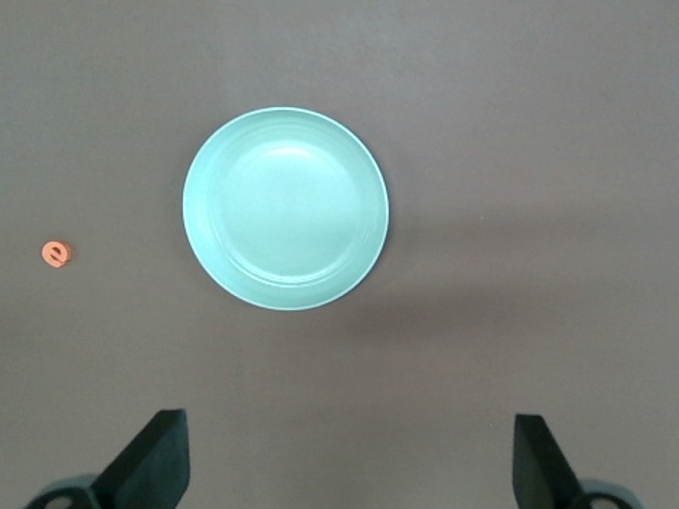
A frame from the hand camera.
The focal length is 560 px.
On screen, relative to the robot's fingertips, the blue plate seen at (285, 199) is higher.
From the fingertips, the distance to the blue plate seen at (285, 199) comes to 41 cm.
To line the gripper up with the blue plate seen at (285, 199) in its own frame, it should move 9 cm left and 4 cm up.
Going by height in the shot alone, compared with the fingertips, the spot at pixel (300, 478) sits lower.
